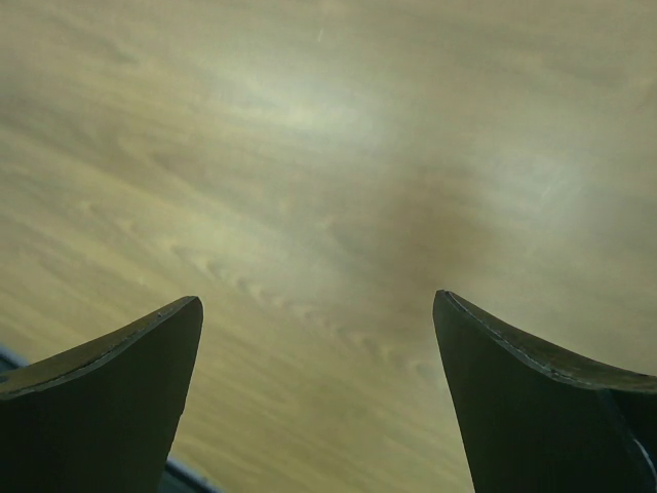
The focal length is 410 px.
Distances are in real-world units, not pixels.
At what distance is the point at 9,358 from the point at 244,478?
28.3 centimetres

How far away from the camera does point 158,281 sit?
344mm

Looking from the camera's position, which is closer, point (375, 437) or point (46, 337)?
point (375, 437)

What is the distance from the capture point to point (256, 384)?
32.9cm

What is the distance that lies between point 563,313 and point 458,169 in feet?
0.365

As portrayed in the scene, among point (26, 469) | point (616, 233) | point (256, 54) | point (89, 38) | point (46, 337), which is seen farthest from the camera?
point (46, 337)

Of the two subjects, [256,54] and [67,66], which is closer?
[256,54]

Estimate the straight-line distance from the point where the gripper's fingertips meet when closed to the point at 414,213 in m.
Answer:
0.143

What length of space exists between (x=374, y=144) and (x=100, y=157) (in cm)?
23.7

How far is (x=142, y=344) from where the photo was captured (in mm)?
104

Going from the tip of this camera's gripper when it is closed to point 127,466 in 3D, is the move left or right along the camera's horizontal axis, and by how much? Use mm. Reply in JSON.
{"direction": "left", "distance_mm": 43}

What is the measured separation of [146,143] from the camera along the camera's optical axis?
12.89 inches

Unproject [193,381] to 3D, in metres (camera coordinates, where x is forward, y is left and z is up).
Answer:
(0.348, 0.118, -0.114)

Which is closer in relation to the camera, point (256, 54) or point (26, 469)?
point (26, 469)

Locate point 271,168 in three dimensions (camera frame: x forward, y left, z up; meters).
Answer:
(0.297, 0.043, 0.059)

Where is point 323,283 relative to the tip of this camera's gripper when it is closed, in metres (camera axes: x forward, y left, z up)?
(0.149, 0.000, -0.006)

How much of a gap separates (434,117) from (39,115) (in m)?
0.343

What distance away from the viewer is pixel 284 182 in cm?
29.6

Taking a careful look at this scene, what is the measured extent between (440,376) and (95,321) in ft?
1.014

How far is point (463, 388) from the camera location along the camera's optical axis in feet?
0.394

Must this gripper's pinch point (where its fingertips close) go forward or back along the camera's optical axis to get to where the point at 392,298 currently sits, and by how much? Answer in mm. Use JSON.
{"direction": "forward", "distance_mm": 135}

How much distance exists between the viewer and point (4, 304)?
0.409 metres

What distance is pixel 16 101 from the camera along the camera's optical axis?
0.363 metres

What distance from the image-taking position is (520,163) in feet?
0.810

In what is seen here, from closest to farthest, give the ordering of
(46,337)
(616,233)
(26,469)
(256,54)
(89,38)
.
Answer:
1. (26,469)
2. (616,233)
3. (256,54)
4. (89,38)
5. (46,337)

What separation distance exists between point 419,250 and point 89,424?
0.223 m

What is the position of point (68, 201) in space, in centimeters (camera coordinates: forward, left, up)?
(36.2, 23.7, 4.3)
